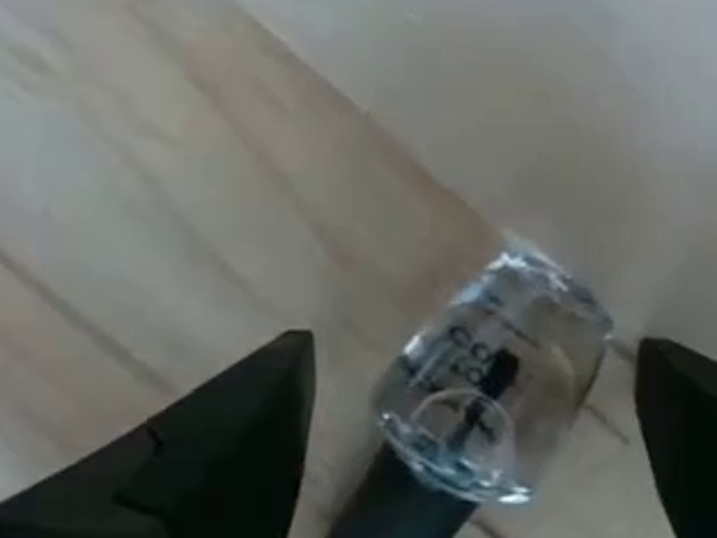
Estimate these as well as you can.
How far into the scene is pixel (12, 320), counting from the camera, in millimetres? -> about 126 millimetres
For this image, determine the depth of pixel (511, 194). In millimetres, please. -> about 105 millimetres
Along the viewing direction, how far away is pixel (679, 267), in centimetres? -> about 10 centimetres
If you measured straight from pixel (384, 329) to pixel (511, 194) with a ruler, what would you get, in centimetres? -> about 3 centimetres
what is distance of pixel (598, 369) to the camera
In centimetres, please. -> about 11 centimetres
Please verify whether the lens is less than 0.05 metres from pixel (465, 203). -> nope
